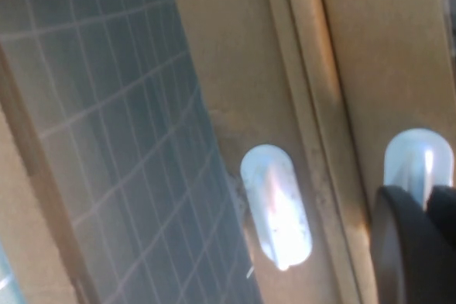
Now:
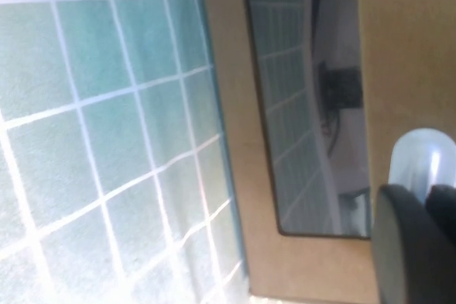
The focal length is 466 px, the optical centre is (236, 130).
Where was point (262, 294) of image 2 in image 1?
out of view
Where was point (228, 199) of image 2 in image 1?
out of view
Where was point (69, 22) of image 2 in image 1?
out of view
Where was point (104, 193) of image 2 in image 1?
out of view
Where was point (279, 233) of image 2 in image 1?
out of view
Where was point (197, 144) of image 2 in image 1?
out of view
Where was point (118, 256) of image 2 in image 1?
out of view
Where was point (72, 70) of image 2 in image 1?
out of view
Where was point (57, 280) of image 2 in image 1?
out of view
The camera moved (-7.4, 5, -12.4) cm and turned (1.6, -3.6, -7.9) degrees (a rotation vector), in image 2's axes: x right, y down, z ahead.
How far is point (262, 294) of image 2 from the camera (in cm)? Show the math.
In image 1: out of view, so can't triangulate
Depth by eye ≈ 34.5 cm
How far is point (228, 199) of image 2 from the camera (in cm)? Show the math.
In image 1: out of view, so can't triangulate
Depth by eye ≈ 32.9 cm
